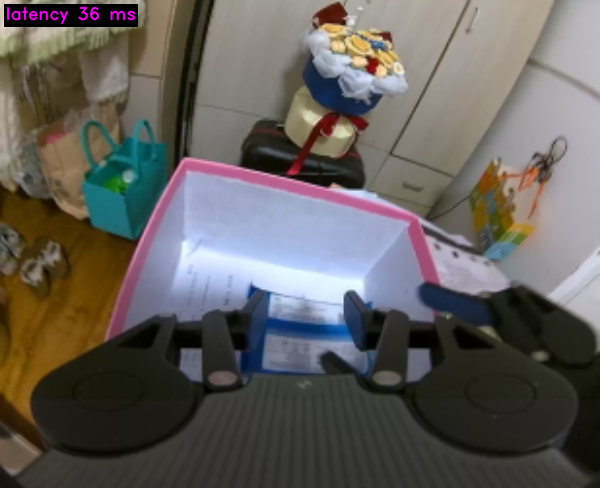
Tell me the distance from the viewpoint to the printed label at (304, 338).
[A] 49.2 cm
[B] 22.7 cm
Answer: B
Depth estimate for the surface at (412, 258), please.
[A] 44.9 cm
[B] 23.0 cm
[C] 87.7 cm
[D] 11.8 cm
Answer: B
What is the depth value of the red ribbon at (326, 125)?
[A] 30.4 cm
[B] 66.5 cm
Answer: B
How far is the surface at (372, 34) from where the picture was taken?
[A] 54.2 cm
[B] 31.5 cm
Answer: A
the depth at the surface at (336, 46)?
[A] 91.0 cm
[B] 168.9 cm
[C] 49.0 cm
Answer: C
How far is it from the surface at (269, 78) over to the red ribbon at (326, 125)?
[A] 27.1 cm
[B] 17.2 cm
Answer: A
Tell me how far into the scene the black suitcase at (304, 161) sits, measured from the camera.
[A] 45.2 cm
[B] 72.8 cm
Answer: B
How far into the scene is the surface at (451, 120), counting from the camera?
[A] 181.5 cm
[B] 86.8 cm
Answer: B
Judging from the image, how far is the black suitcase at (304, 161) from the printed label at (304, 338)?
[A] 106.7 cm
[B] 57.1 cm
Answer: B
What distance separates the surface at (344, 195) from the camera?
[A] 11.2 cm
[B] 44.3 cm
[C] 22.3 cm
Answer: C
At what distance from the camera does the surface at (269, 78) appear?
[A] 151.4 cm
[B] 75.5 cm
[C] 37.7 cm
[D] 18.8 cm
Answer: B
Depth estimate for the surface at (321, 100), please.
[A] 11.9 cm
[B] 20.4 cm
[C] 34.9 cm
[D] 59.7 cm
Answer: D
